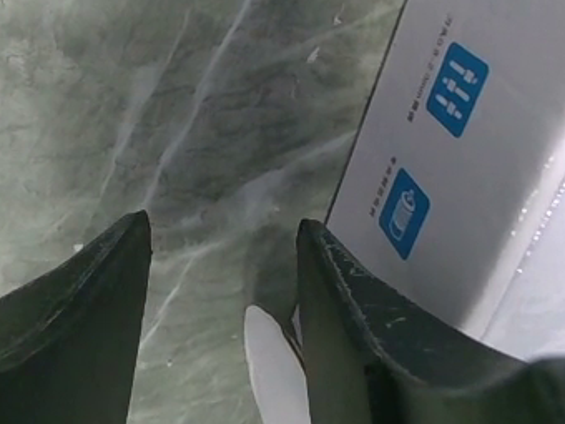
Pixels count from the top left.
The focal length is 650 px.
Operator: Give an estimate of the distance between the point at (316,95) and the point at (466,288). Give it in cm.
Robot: 6 cm
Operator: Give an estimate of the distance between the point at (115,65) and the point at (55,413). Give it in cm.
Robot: 8 cm
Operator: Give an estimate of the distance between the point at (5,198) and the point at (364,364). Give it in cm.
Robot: 11 cm
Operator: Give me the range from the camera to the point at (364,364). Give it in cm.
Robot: 7 cm
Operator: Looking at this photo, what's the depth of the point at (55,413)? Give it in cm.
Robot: 8 cm
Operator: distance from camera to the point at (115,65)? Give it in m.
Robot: 0.14 m
